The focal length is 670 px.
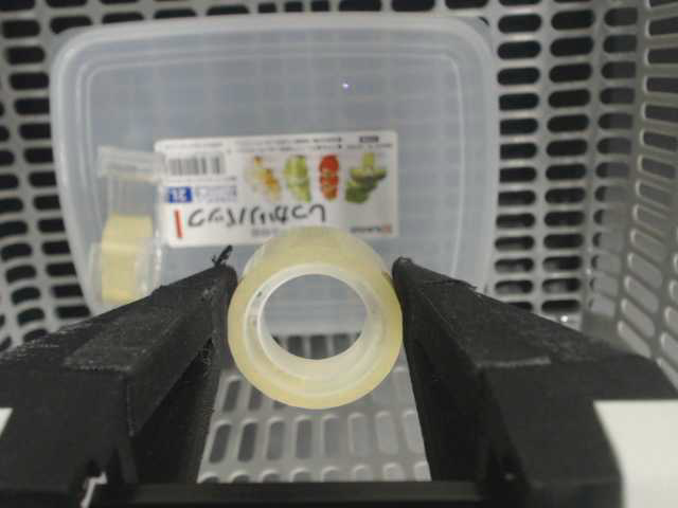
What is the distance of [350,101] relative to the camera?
316 millimetres

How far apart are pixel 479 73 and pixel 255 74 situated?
0.103 meters

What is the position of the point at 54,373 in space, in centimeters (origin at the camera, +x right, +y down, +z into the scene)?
(-3.9, 1.8, 9.6)

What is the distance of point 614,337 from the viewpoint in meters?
0.379

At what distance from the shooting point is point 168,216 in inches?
13.10

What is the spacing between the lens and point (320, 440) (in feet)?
1.196

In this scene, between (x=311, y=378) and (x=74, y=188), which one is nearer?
(x=311, y=378)

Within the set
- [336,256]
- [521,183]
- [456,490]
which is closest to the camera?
[456,490]

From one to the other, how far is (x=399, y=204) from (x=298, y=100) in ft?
0.232

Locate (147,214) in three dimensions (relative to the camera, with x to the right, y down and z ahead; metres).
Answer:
(-0.083, -0.017, 0.314)

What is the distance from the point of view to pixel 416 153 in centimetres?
32.4

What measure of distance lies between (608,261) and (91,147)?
0.924ft

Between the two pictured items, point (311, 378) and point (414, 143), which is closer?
point (311, 378)

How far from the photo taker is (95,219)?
0.328 metres

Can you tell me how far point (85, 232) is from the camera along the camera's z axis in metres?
0.329

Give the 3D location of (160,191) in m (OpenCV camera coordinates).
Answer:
(-0.077, -0.027, 0.312)

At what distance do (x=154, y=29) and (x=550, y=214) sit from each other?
23.0 cm

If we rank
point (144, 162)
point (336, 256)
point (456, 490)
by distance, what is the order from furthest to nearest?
point (144, 162)
point (336, 256)
point (456, 490)

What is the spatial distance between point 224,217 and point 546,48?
0.596 feet

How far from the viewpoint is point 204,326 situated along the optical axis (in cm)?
14.1

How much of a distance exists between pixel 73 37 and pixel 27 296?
148 mm

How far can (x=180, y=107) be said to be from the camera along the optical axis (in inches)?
12.48
